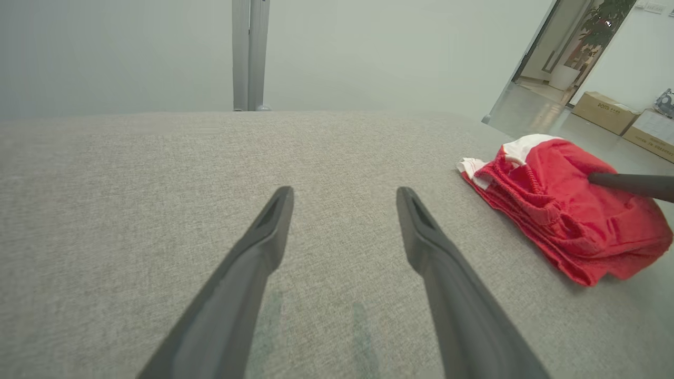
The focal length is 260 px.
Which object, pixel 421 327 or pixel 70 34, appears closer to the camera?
pixel 421 327

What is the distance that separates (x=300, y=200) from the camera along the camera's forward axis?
0.200 metres

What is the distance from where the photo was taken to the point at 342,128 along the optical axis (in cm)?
32.4

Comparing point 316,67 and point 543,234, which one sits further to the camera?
point 316,67

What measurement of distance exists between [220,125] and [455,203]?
25.3 cm

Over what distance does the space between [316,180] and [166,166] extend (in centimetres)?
11.7

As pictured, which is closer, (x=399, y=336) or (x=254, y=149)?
(x=399, y=336)

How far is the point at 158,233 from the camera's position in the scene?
14.9 cm

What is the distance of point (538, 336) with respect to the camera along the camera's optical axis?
157 millimetres

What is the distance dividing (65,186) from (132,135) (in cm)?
7.5

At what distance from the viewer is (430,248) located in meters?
0.081

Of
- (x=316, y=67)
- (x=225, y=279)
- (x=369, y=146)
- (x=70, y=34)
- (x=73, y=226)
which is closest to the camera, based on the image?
(x=225, y=279)

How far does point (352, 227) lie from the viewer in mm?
192

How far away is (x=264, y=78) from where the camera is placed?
0.545 metres

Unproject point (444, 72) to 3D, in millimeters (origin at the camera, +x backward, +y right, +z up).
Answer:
(-800, 336, 340)

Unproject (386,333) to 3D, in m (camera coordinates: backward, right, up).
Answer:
(-0.140, 0.027, -0.085)

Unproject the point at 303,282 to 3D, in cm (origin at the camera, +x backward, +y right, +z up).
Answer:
(-14.9, -1.9, -6.0)

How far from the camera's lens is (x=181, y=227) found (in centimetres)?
15.6

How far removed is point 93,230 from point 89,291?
3.8 centimetres

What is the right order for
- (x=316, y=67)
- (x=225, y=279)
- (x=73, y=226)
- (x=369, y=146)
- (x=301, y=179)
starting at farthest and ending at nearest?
(x=316, y=67), (x=369, y=146), (x=301, y=179), (x=73, y=226), (x=225, y=279)

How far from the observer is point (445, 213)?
0.774ft

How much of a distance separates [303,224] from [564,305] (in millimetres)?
204

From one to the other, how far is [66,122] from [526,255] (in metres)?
0.399
